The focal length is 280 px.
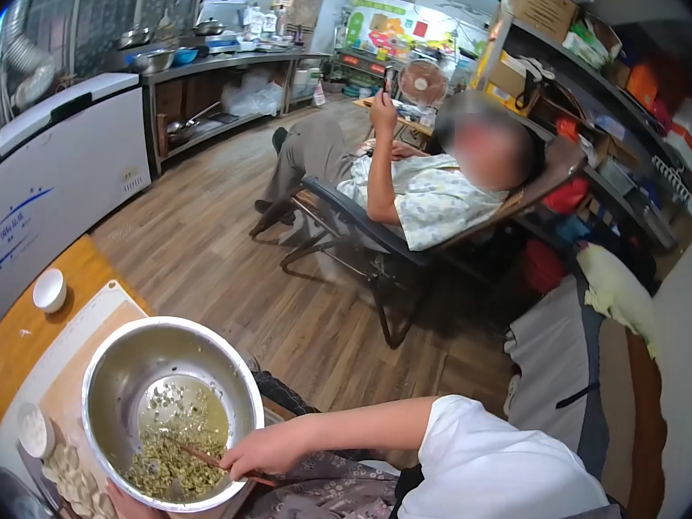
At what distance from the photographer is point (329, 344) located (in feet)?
3.916

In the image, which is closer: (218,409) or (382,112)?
(218,409)

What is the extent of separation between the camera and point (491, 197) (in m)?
0.836

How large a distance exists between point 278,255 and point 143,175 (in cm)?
109.9

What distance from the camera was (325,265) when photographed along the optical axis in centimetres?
151.8

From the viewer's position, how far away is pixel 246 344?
1.082 metres

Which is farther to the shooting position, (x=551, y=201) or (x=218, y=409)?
(x=551, y=201)

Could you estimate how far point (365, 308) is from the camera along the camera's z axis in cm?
137.4

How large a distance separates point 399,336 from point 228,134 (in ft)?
7.685

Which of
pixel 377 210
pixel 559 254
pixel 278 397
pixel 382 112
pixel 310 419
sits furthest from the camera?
pixel 559 254

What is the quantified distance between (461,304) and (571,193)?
3.095 ft

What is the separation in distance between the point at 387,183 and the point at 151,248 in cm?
129.1

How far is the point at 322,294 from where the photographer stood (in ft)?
4.510

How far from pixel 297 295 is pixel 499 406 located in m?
1.200

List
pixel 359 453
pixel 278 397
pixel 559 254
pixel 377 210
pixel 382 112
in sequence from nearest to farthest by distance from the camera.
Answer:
pixel 359 453
pixel 278 397
pixel 382 112
pixel 377 210
pixel 559 254

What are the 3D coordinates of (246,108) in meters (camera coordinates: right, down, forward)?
(-0.965, -1.451, 2.253)

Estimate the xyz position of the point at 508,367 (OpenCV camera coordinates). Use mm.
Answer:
(918, 616, 1283)

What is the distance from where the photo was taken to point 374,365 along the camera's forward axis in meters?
1.162

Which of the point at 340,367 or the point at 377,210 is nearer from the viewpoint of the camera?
the point at 377,210

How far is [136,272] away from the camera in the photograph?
1.123 metres

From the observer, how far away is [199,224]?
4.783ft

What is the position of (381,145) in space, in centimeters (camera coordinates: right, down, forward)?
(10.6, -34.3, 78.3)

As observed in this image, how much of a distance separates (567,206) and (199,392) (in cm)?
181.1
